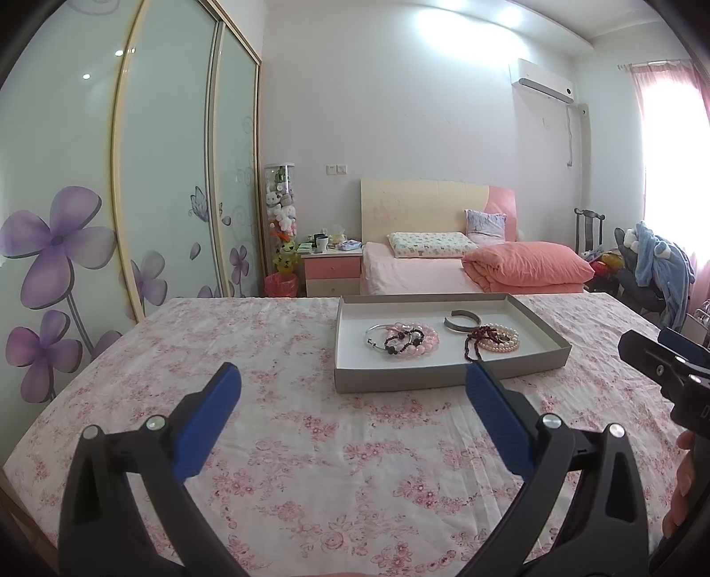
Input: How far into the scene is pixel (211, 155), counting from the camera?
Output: 1278 mm
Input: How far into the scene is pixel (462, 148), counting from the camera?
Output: 2101 mm
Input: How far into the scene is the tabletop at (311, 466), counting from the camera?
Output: 198 mm
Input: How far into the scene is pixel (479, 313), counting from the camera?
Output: 461 mm
